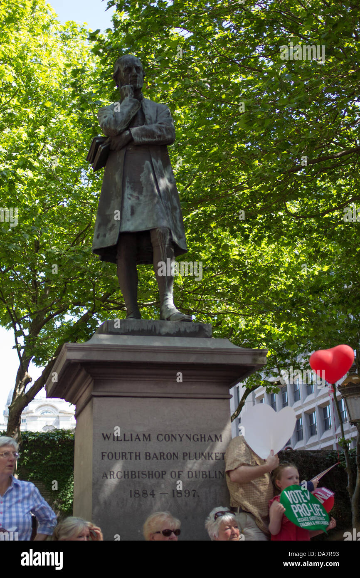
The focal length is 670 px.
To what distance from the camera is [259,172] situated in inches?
488

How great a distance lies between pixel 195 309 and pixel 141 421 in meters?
12.4

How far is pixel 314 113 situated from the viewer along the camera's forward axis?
11680 millimetres

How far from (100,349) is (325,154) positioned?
9.67 m

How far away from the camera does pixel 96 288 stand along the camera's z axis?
53.2ft

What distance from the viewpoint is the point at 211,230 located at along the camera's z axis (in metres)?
14.8

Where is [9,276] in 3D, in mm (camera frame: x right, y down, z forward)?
(-4336, -323, 17172)

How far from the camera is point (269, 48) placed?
12906 mm

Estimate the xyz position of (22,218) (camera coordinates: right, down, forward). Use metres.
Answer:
(-3.85, -1.71, 16.50)

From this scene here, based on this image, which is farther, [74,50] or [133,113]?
[74,50]

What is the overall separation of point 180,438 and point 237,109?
882 cm

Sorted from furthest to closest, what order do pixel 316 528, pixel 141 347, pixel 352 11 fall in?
pixel 352 11
pixel 141 347
pixel 316 528

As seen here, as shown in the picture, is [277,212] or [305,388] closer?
[277,212]

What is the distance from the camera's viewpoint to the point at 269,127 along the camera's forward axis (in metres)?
11.0

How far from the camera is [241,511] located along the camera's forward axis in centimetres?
484

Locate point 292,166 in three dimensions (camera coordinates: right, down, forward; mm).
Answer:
(2047, -2245, 12320)

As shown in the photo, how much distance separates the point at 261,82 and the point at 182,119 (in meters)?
4.58

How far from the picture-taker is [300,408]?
152 feet

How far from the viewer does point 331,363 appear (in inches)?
203

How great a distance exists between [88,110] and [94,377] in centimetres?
1401

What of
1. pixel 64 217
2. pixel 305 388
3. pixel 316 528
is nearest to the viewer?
pixel 316 528

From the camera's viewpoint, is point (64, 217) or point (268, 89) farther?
point (64, 217)

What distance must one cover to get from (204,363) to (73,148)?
15.4 metres
